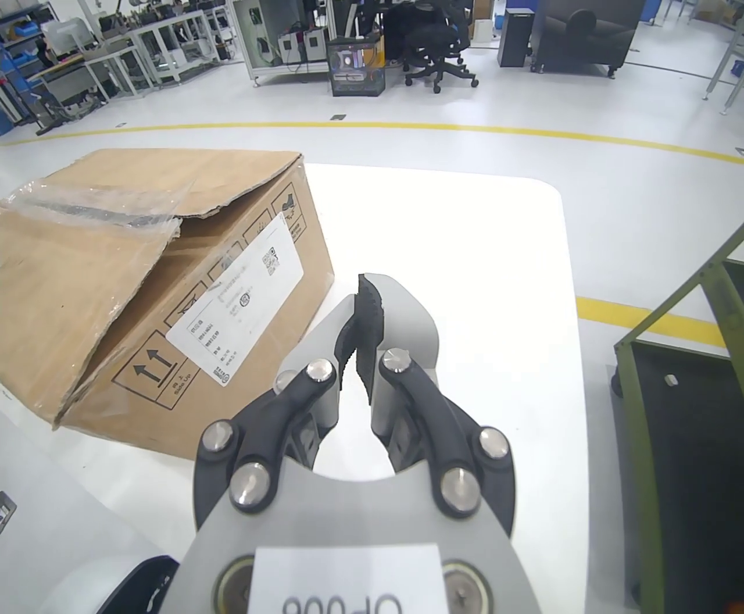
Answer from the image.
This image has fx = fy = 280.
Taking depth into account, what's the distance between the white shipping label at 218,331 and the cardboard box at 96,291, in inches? That's roughly 3 in.
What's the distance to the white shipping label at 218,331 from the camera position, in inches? The camera is 8 in from the white shipping label at 218,331.
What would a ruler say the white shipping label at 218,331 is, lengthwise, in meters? It's 0.13 m long.
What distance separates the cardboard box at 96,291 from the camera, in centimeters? Somewhere near 15 cm.
